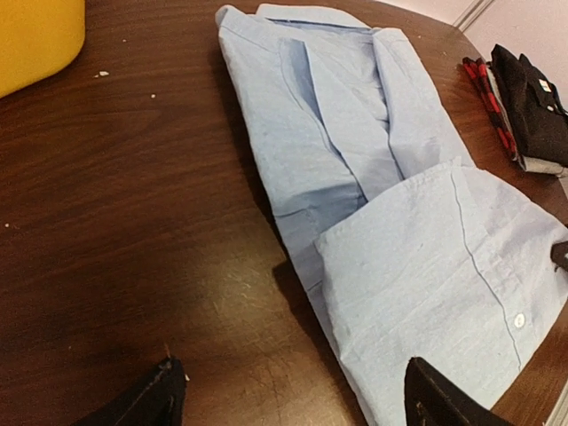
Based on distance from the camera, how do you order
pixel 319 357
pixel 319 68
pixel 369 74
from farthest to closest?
pixel 369 74, pixel 319 68, pixel 319 357

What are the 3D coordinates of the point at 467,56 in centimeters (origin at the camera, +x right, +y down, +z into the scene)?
(36.3, -34.2, 47.8)

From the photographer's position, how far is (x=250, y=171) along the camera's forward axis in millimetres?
208

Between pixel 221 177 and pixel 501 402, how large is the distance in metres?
0.339

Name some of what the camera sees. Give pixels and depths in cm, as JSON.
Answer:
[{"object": "red plaid cloth", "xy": [487, 98], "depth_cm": 39.4}]

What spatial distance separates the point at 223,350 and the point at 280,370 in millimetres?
37

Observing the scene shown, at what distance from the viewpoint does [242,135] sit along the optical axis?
0.217 metres

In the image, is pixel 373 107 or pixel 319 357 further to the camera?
pixel 373 107

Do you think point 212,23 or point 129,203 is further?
point 212,23

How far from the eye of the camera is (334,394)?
0.562 ft

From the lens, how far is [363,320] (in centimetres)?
16.2

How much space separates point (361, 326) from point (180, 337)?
0.104m

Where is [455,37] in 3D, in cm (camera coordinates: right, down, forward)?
(36.3, -40.6, 50.3)

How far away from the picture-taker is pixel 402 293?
171mm

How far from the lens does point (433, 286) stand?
18.1 centimetres

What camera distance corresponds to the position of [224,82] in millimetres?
230

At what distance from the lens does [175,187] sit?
18.5 cm

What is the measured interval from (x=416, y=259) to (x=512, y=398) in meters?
0.232
